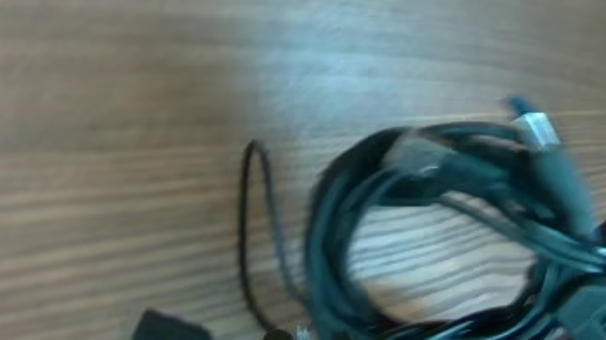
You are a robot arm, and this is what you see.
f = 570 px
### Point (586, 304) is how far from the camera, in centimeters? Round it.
about 17 cm

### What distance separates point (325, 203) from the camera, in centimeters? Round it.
about 16 cm

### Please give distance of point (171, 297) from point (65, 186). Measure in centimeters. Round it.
about 8 cm

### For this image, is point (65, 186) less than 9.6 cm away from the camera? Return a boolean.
false

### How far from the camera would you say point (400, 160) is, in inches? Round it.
about 6 in

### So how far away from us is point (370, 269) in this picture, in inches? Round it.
about 14 in

